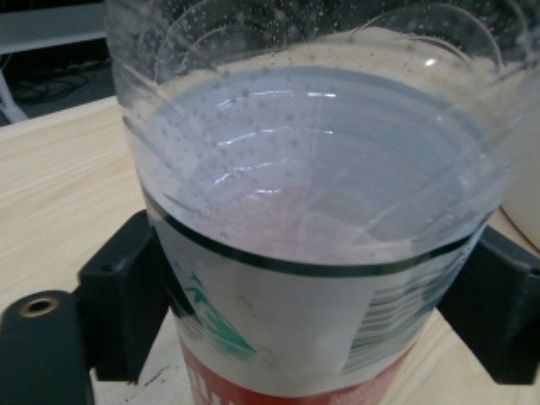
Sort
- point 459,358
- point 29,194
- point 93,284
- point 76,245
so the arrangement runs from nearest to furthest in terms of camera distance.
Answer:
point 93,284, point 459,358, point 76,245, point 29,194

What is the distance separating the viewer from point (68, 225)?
218mm

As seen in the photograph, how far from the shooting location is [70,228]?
0.215 metres

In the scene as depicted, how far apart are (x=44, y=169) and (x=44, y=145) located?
0.106 feet

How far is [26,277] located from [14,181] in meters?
0.090

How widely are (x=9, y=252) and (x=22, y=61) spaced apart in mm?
2108

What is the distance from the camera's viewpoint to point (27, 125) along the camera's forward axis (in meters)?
0.299

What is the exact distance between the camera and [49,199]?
0.766ft

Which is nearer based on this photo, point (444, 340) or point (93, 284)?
point (93, 284)

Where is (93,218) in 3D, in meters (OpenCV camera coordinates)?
(-0.108, 0.010, 0.223)

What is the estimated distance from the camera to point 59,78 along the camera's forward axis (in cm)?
188.5

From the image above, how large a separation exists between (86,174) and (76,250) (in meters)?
0.073

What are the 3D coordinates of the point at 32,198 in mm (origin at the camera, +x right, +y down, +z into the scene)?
(-153, -3, 233)

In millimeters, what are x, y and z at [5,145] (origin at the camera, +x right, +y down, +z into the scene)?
(-201, -43, 275)

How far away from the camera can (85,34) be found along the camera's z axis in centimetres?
169.5

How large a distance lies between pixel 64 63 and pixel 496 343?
234.8 cm

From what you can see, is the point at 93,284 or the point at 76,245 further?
the point at 76,245

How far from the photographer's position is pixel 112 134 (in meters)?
0.297

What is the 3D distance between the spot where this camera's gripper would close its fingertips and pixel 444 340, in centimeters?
11.5

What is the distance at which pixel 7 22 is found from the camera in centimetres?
148.5

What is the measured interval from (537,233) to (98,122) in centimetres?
33.4

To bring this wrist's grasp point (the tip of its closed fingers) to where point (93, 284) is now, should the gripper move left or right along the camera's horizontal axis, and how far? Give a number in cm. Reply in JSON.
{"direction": "left", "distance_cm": 4.1}

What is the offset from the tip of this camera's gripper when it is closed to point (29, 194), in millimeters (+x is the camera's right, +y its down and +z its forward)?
(-165, -12, 122)

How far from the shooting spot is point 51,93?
175.3cm

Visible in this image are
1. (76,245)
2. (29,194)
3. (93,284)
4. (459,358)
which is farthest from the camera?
(29,194)
